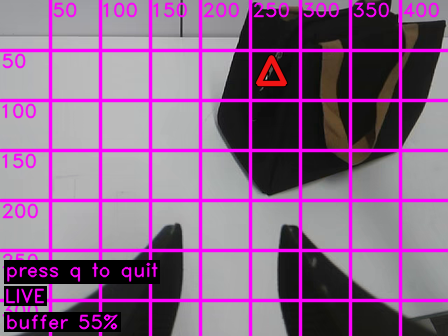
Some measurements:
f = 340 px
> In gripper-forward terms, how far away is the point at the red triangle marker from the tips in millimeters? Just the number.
254
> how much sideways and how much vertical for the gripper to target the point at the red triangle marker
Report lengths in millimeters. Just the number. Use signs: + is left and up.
[-42, +34]
